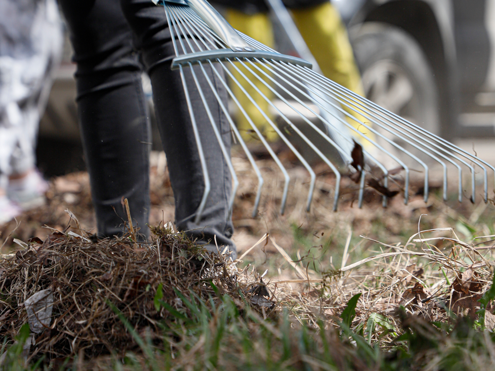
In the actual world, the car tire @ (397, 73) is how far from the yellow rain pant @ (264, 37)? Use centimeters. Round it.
My estimate is 67 centimeters.
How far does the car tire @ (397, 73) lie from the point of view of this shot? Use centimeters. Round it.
It's roughly 203 centimeters from the lens.
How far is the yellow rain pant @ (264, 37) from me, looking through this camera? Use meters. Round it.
It's 1.69 meters away.
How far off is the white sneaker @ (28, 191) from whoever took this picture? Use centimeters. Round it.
Approximately 182 centimeters.
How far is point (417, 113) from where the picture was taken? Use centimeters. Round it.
It's 207 centimeters away.
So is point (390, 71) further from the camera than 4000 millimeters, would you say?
No
